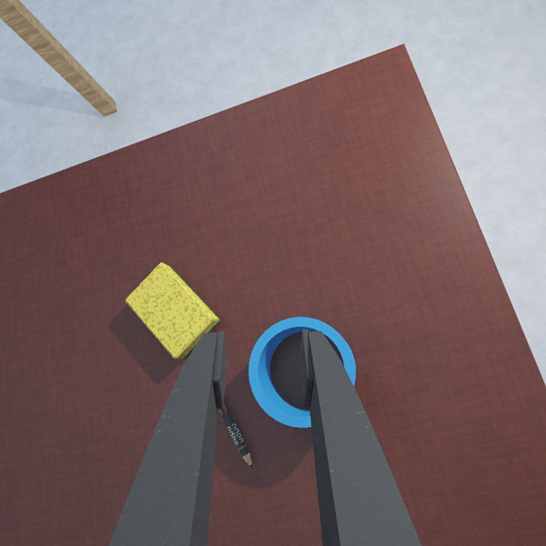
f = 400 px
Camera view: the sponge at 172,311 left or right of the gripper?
left

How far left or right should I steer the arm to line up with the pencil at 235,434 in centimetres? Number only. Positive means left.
3.0

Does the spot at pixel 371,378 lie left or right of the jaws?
right

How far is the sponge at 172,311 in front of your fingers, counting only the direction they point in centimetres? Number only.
20.0

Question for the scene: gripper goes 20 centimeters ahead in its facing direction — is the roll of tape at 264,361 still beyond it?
no

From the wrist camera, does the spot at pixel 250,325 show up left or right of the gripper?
left

